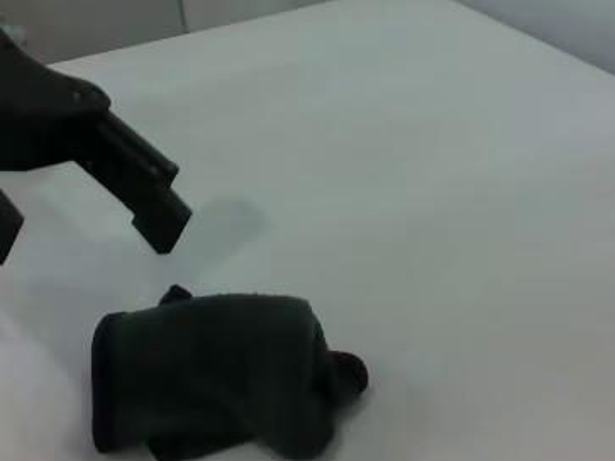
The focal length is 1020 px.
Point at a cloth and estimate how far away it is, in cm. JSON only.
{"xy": [199, 377], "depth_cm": 39.8}
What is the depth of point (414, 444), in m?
0.396
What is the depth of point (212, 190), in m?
0.582
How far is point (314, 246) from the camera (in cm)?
52.4
